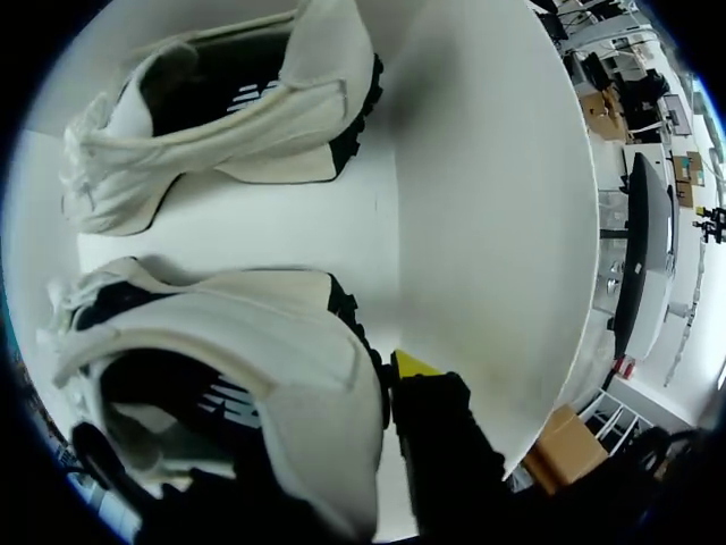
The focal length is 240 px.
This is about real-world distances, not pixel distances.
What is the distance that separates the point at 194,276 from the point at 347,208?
0.13 metres

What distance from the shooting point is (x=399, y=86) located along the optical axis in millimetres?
137

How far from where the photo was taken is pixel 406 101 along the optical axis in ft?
0.44

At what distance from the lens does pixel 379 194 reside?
6.40 inches

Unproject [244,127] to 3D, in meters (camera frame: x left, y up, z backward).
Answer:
(0.048, 0.054, -0.072)

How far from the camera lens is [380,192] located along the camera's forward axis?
0.16 m

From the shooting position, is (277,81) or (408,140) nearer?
(277,81)

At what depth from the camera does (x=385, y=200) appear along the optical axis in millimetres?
164

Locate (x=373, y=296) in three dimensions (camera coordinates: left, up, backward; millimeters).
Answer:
(-4, -22, -174)

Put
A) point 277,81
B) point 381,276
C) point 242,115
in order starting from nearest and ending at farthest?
1. point 242,115
2. point 277,81
3. point 381,276

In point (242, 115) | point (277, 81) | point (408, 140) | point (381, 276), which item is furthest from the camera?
point (381, 276)

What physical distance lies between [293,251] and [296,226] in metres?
0.02

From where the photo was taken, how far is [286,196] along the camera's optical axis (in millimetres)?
153

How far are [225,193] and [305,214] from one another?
63 millimetres

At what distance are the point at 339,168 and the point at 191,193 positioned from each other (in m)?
0.12

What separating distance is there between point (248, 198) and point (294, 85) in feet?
0.34

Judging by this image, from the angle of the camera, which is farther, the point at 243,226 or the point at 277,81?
the point at 243,226

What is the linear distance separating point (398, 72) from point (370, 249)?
0.455ft

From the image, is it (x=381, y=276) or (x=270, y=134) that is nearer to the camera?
(x=270, y=134)

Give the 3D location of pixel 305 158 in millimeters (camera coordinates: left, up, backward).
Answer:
(39, 67, -134)

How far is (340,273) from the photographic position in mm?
167

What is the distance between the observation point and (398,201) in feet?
0.54

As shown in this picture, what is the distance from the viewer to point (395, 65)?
134 millimetres
